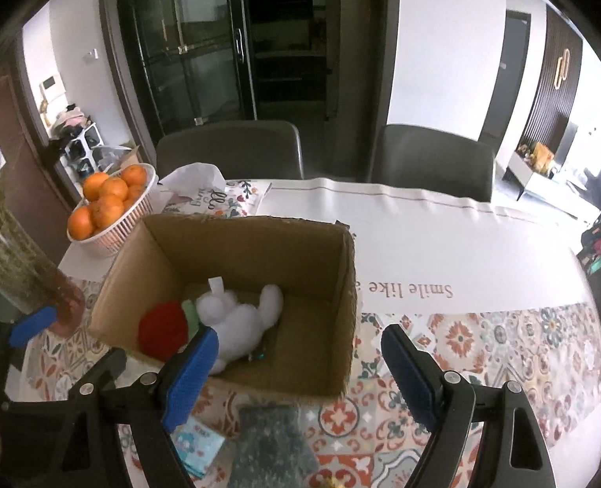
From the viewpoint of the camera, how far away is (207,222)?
0.753ft

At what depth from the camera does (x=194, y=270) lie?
306mm

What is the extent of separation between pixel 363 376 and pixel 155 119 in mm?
1766

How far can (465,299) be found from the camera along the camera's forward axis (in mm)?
322

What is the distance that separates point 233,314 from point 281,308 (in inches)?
2.43

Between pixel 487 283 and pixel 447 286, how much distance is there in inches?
3.82

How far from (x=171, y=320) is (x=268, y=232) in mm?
153

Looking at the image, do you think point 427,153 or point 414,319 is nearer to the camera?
point 414,319

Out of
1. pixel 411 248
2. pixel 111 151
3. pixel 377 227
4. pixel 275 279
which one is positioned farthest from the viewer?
pixel 111 151

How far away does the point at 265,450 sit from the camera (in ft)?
0.620

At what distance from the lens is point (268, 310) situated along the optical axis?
0.282 m

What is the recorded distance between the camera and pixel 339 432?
8.58 inches

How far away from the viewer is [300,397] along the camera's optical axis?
127 millimetres

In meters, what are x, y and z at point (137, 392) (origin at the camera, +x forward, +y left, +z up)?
(0.057, 0.056, -0.050)

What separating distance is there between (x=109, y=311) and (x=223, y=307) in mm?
131

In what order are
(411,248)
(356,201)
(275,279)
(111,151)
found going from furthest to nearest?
(111,151)
(356,201)
(411,248)
(275,279)

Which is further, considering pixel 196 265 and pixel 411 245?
pixel 411 245

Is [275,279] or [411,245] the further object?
[411,245]

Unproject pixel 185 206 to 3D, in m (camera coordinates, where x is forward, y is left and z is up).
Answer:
(0.387, 0.199, 0.068)

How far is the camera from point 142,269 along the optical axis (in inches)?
9.51

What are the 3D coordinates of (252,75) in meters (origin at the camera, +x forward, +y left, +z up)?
(1.085, 0.258, 0.940)

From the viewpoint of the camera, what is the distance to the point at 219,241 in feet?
0.818

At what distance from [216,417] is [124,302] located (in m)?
0.177
